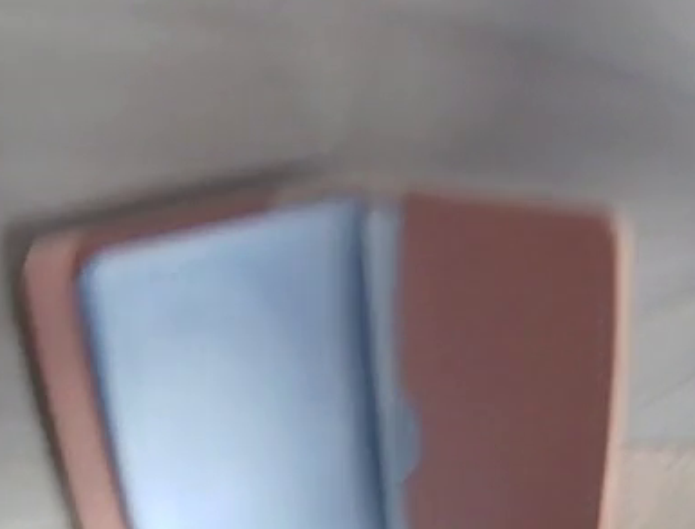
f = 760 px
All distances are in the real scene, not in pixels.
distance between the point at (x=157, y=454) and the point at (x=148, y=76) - 7.3 centimeters
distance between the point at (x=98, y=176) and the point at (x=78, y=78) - 1.9 centimeters
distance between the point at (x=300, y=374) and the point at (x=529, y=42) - 14.4 centimeters
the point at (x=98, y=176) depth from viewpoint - 13.7 centimeters
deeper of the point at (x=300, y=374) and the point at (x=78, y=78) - The point at (x=300, y=374)
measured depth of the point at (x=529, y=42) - 23.9 centimeters
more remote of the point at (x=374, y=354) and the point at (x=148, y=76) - The point at (x=374, y=354)
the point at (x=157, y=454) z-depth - 13.9 centimeters
